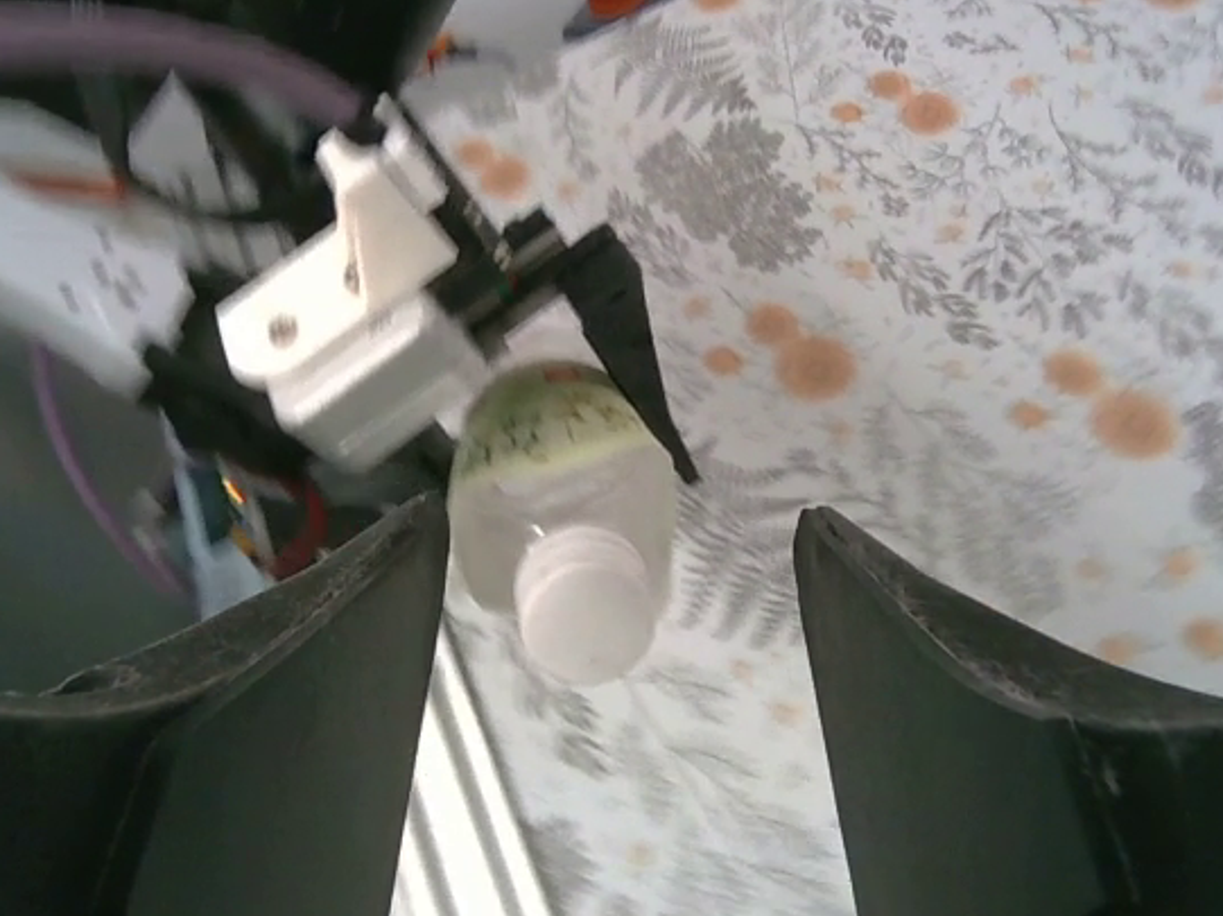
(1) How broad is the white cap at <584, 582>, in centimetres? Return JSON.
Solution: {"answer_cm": 2.9}
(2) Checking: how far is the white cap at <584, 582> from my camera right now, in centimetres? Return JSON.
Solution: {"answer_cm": 18.8}
